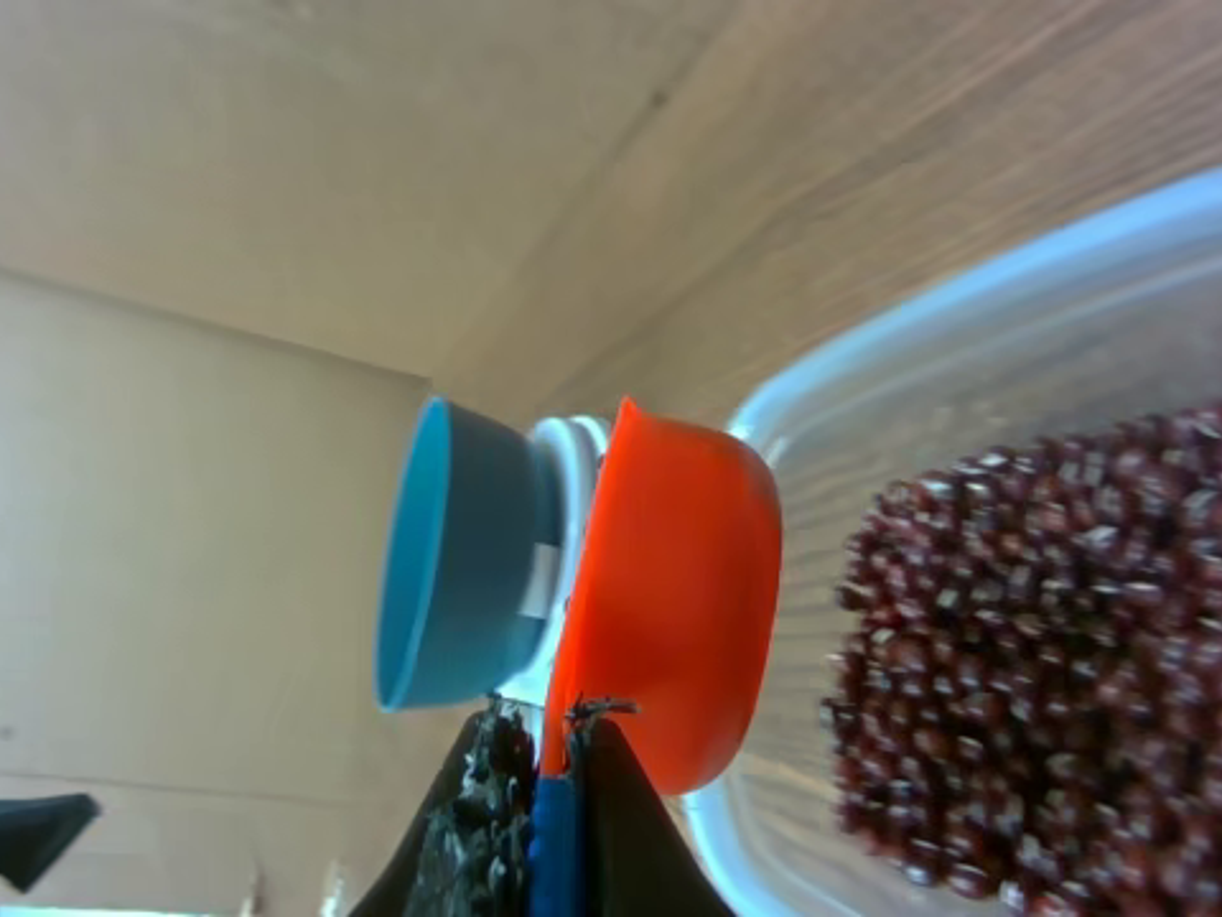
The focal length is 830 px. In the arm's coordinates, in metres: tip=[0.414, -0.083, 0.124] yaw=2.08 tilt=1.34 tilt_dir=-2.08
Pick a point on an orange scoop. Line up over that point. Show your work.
Orange scoop: at (668, 622)
Spot straight below the gripper: (1151, 818)
Gap right in the image ≈ -0.004 m
Gap up in the image ≈ 0.021 m
Image right, in the arm's axes = (cos(yaw), sin(yaw)) = (cos(2.08), sin(2.08)) = (-0.487, 0.873)
Image up, in the arm's axes = (-sin(yaw), cos(yaw)) = (-0.873, -0.487)
Move = gap right × image right + gap up × image up = -0.004 × (-0.487, 0.873) + 0.021 × (-0.873, -0.487) = (-0.016, -0.014) m
Goal = tip + move = (0.414, -0.083) + (-0.016, -0.014) = (0.398, -0.097) m
Length of the move = √((-0.016)² + (-0.014)²) = 0.021 m
Lined up before moving (within 0.02 m)? 0.021 ≥ 0.02, so no
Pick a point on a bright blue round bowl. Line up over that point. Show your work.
Bright blue round bowl: at (477, 508)
Spot straight below the gripper: (1151, 818)
Gap right in the image ≈ -0.232 m
Gap up in the image ≈ 0.158 m
Image right, in the arm's axes = (cos(yaw), sin(yaw)) = (cos(2.08), sin(2.08)) = (-0.487, 0.873)
Image up, in the arm's axes = (-sin(yaw), cos(yaw)) = (-0.873, -0.487)
Move = gap right × image right + gap up × image up = -0.232 × (-0.487, 0.873) + 0.158 × (-0.873, -0.487) = (-0.025, -0.279) m
Goal = tip + move = (0.414, -0.083) + (-0.025, -0.279) = (0.389, -0.362) m
Length of the move = √((-0.025)² + (-0.279)²) = 0.280 m
Lined up before moving (within 0.02 m)? 0.280 ≥ 0.02, so no
